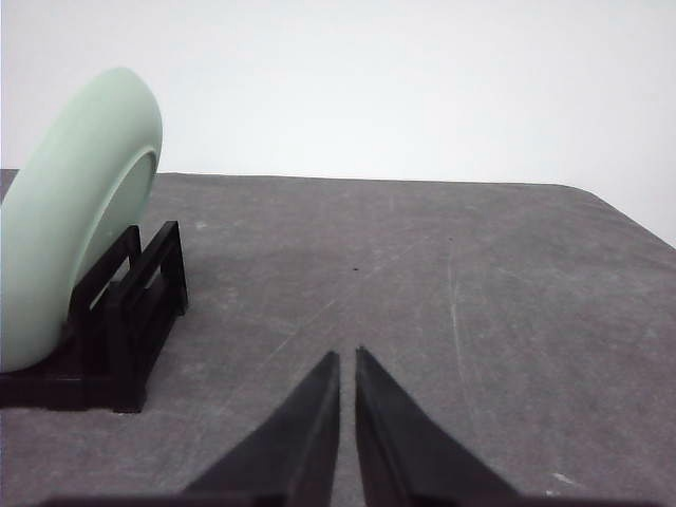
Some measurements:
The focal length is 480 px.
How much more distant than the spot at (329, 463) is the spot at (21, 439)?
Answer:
172 mm
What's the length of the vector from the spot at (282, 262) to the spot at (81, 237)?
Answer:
248 mm
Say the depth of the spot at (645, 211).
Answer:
782 mm
